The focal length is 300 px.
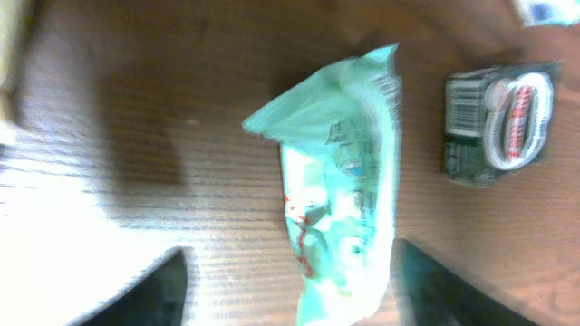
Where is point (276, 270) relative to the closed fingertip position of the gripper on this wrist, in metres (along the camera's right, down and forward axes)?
(-0.005, 0.020, 0.054)

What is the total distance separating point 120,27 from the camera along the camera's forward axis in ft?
0.317

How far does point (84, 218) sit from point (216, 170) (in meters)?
0.050

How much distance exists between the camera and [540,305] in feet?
1.011

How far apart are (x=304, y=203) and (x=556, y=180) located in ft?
0.865

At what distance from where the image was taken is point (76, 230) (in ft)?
0.347

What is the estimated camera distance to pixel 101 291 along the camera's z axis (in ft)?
0.376

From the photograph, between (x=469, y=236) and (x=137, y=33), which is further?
(x=469, y=236)

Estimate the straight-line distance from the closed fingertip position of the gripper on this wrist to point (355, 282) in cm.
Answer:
3.4

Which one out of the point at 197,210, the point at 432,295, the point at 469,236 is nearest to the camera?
the point at 432,295

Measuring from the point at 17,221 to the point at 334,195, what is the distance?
110 millimetres

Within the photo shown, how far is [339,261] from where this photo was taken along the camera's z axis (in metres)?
0.115

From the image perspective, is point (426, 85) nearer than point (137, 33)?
No

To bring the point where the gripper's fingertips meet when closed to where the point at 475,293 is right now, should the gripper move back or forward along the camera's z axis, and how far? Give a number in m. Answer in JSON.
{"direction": "back", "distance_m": 0.033}

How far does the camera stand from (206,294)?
13.5 cm

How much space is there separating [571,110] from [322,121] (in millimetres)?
254

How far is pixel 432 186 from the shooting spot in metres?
0.186

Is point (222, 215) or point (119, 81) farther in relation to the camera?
point (222, 215)

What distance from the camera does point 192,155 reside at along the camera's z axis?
11.7cm

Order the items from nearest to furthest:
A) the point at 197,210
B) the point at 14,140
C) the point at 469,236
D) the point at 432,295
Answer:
the point at 432,295 < the point at 14,140 < the point at 197,210 < the point at 469,236

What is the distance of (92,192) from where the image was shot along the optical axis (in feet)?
0.345

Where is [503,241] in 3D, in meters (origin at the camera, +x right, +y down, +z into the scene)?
(0.180, 0.066, 0.242)

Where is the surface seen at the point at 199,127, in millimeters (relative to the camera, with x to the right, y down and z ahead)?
(-34, -14, 116)

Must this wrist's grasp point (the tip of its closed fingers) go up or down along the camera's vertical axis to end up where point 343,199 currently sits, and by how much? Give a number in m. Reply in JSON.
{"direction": "up", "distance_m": 0.020}

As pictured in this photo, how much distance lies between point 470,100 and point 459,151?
0.102ft

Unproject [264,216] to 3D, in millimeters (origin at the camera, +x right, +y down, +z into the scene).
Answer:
(-11, 26, 138)

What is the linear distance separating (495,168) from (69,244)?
21.2 centimetres
